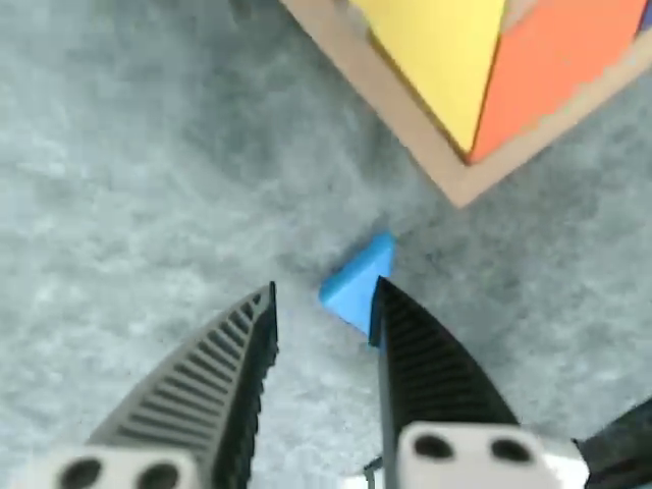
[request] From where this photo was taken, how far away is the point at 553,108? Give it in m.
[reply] 0.127
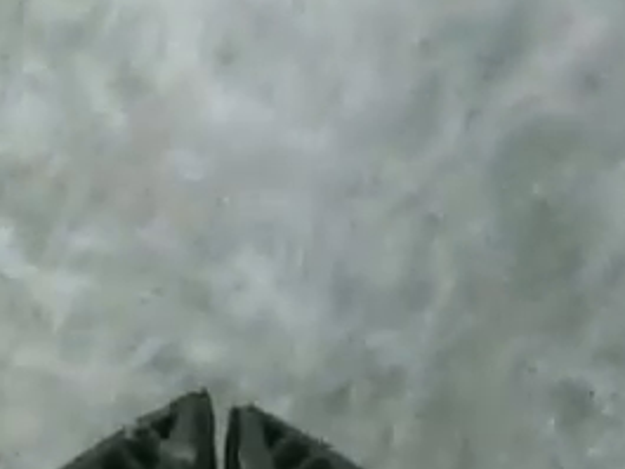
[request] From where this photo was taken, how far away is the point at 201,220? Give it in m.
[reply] 0.140
